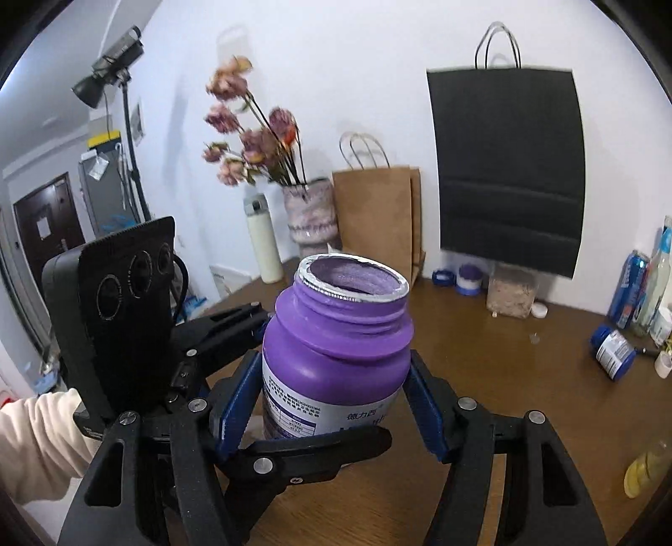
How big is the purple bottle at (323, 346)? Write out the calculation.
Actual span ≈ 5.4 cm
Edge pixels: (263, 346), (409, 346)
Apparent span = 409 − 263 = 146 px
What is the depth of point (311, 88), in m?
0.52
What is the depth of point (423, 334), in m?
0.43
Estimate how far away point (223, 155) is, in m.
0.63
